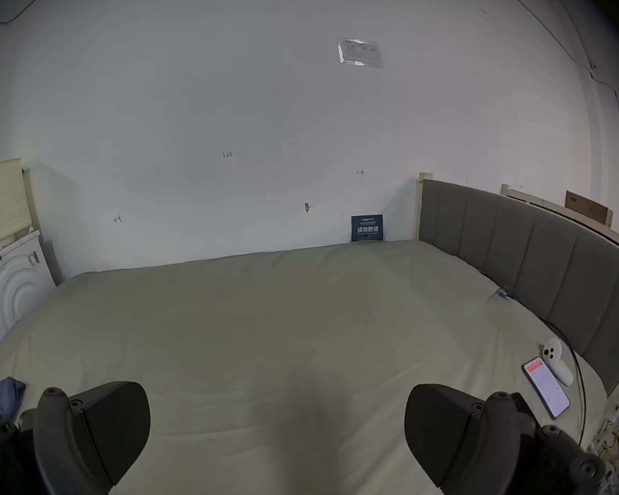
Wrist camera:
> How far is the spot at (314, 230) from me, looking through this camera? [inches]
~44.5 in
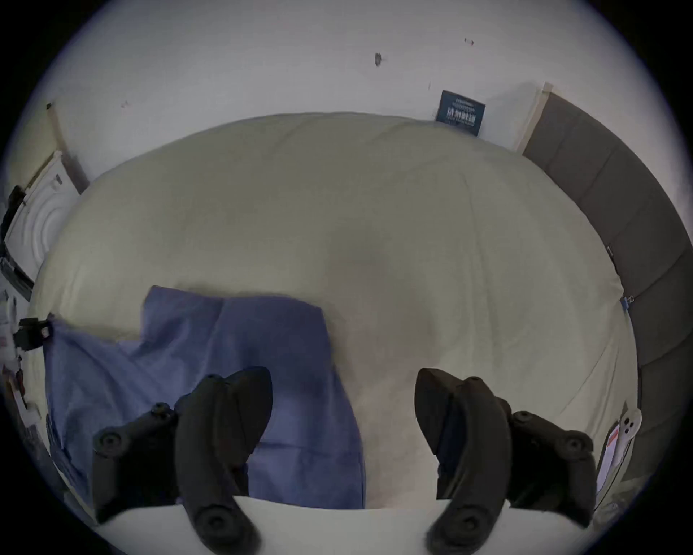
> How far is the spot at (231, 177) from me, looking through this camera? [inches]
~10.3 in
